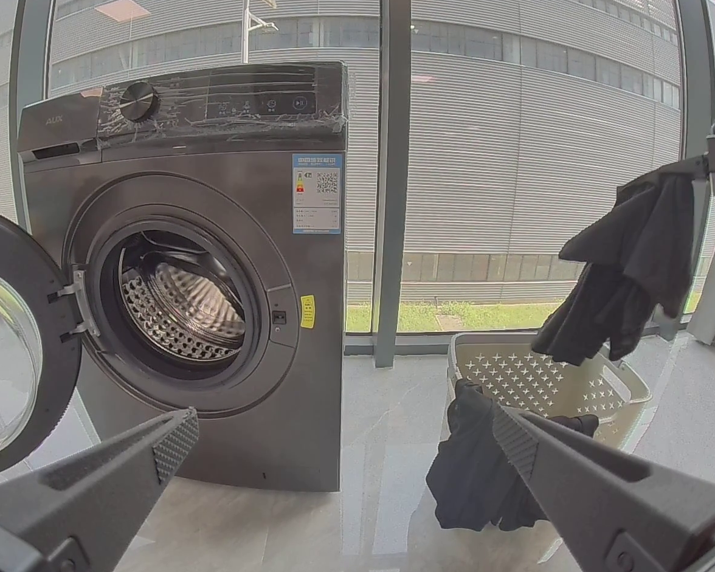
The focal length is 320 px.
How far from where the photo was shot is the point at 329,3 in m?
0.801

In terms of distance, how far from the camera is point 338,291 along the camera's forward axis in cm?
46.5

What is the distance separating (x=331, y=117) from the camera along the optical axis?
1.190 ft

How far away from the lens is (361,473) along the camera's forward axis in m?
0.721

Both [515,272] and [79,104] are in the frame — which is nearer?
[79,104]

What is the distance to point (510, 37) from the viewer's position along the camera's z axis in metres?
0.829

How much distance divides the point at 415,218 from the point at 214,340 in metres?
0.764

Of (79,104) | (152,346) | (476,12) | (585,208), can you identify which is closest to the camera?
(79,104)

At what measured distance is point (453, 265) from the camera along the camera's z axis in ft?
3.788

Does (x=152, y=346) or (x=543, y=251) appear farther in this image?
(x=543, y=251)

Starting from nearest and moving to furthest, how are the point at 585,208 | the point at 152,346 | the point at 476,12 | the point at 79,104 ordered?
the point at 79,104
the point at 152,346
the point at 476,12
the point at 585,208

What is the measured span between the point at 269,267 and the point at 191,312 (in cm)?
21.4

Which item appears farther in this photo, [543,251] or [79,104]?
[543,251]

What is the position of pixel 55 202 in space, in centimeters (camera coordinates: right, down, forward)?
(-51.7, -13.2, 38.8)

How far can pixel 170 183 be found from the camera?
397 mm

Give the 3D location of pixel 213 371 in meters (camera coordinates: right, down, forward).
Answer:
(-0.260, 0.161, 0.537)

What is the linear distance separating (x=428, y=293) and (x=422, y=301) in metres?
0.038

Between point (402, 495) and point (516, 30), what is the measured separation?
1436mm

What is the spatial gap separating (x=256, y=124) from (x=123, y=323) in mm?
468

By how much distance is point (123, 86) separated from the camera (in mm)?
335

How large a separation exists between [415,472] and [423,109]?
105.3 cm

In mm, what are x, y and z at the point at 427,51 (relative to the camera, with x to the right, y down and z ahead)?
(236, -745, 840)

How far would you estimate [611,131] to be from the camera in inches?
37.73
